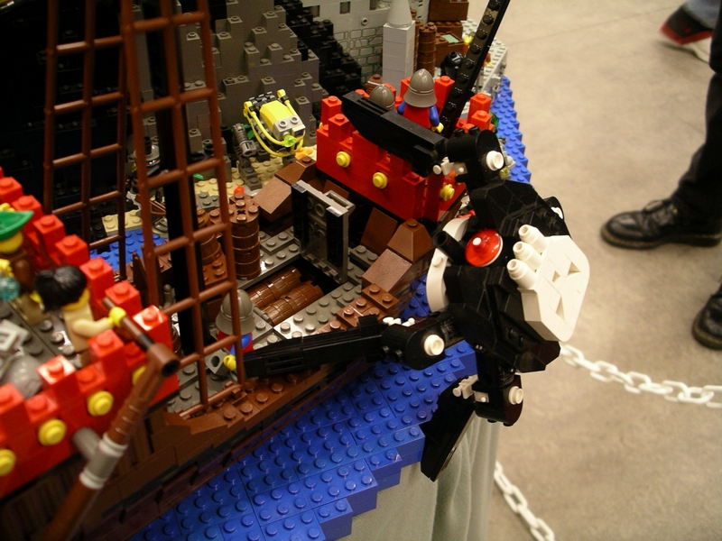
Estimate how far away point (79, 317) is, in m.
0.241
